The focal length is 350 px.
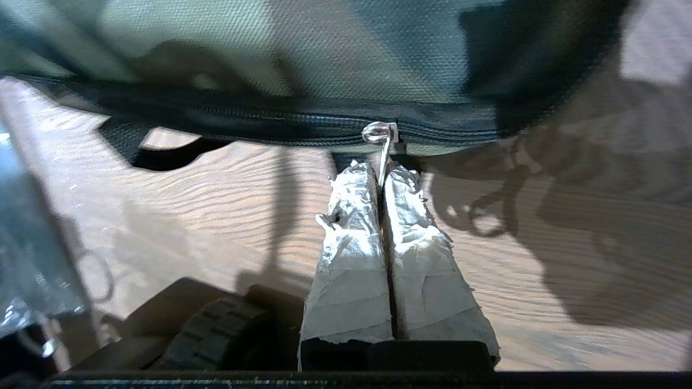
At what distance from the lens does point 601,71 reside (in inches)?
9.36

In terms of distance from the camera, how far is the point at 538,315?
310 millimetres

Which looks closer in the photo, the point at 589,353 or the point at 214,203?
the point at 589,353

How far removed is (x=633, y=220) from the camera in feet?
0.86

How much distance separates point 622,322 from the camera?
289 millimetres

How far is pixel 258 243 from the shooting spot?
1.279 feet

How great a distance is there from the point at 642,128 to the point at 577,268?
4.61 inches

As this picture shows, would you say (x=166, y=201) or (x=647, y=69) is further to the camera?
(x=166, y=201)

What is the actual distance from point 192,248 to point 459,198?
32.0 centimetres

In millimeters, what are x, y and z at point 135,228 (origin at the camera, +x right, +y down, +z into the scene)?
(-276, 40, 451)

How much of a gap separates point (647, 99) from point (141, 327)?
2.116 feet

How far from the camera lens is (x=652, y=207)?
0.835ft

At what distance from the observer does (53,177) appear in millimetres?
473

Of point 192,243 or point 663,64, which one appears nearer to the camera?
point 663,64

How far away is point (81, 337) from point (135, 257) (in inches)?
10.72

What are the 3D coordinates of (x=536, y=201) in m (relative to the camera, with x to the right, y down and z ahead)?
(0.151, 0.004, 0.280)

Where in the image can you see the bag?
(324, 54)

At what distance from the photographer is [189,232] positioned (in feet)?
1.38
